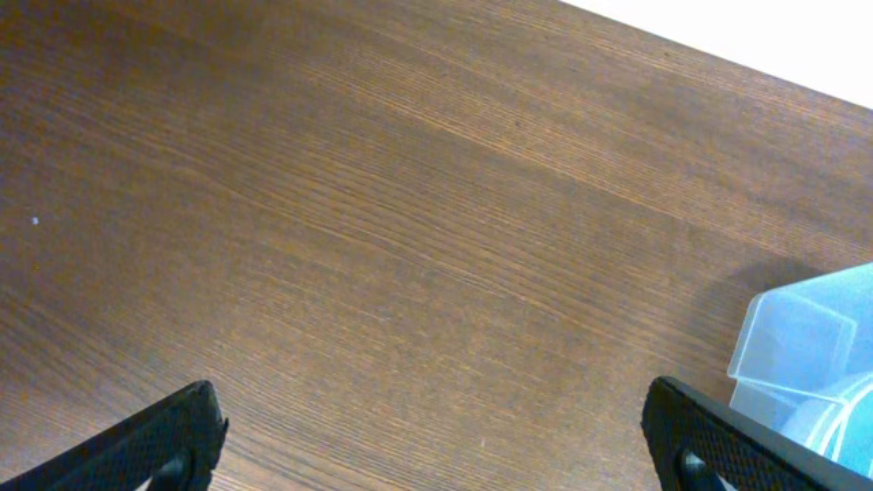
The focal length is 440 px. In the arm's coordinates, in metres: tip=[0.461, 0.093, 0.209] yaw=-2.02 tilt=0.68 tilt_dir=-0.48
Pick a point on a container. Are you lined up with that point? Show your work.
Container: at (801, 362)
Going straight down, the gripper lands at: (428, 366)
Offset right in the picture ≈ 0.260 m
Offset up in the picture ≈ 0.003 m
Picture right, in the arm's axes = (cos(yaw), sin(yaw)) = (cos(-2.02), sin(-2.02)) = (-0.434, -0.901)
Picture up, in the arm's axes = (-sin(yaw), cos(yaw)) = (0.901, -0.434)
Move = offset right × picture right + offset up × picture up = 0.260 × (-0.434, -0.901) + 0.003 × (0.901, -0.434) = (-0.110, -0.236) m
New position = tip + move = (0.461, 0.093) + (-0.110, -0.236) = (0.351, -0.143) m
Length of the move = √((-0.110)² + (-0.236)²) = 0.260 m
Lined up (within 0.02 m)? 0.260 ≥ 0.02, so no
